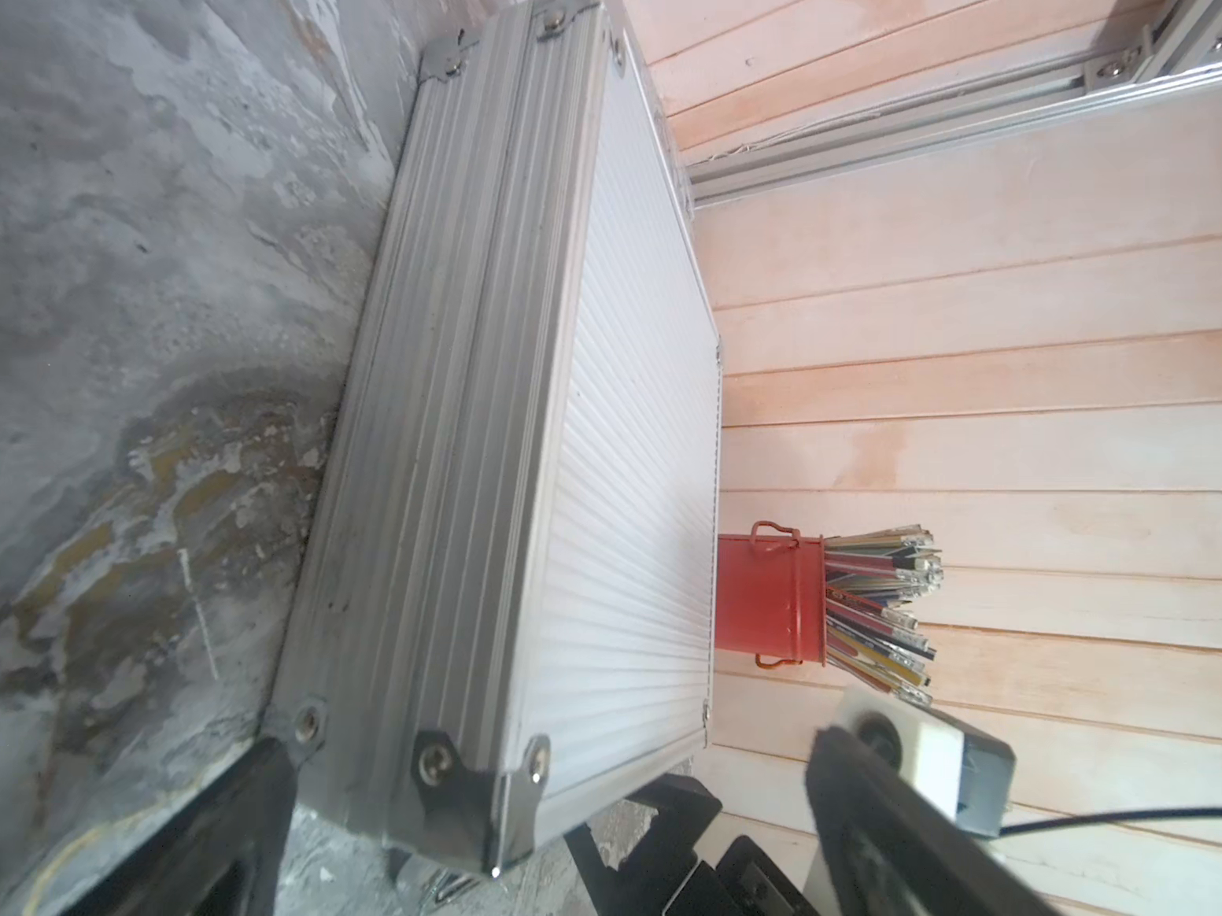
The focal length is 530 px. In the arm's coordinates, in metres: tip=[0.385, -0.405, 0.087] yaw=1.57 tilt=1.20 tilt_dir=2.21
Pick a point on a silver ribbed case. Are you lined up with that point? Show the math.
Silver ribbed case: pixel (495, 671)
Going straight down, the gripper lands at: (522, 749)
Error right in the picture ≈ -0.003 m
Error up in the picture ≈ 0.013 m
Picture right, in the arm's axes = (cos(yaw), sin(yaw)) = (cos(1.57), sin(1.57)) = (0.001, 1.000)
Picture up, in the arm's axes = (-sin(yaw), cos(yaw)) = (-1.000, 0.001)
Move = error right × picture right + error up × picture up = -0.003 × (0.001, 1.000) + 0.013 × (-1.000, 0.001) = (-0.013, -0.003) m
New position = tip + move = (0.385, -0.405) + (-0.013, -0.003) = (0.372, -0.408) m
Length of the move = √((-0.013)² + (-0.003)²) = 0.013 m
Lined up (within 0.02 m)? 0.013 < 0.02, so yes
